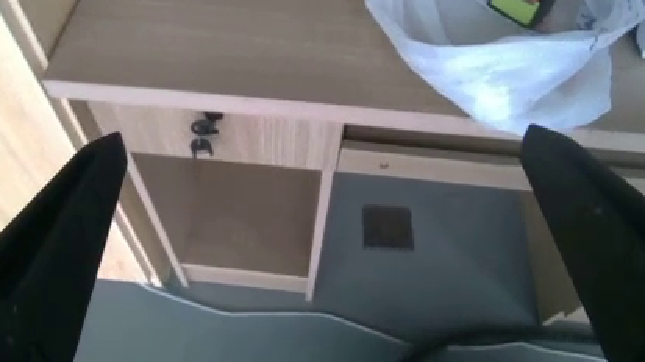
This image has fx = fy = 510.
Which is the more faraway one, the spot at pixel <463, 205> or the spot at pixel <36, 125>? Answer: Between the spot at pixel <36, 125> and the spot at pixel <463, 205>, the one that lies farther from the camera is the spot at pixel <463, 205>.
Now find how far the spot at pixel <463, 205> is from the spot at pixel <275, 198>. Answer: The segment joining the spot at pixel <275, 198> and the spot at pixel <463, 205> has a length of 47.0 cm.
Need depth of the spot at pixel <381, 141> from the camera. Answer: The spot at pixel <381, 141> appears at a camera distance of 60.4 cm.
Work out how far the spot at pixel <609, 53> is from the camera's viewpoint. Answer: From the viewpoint of this photo, the spot at pixel <609, 53> is 56.4 cm away.
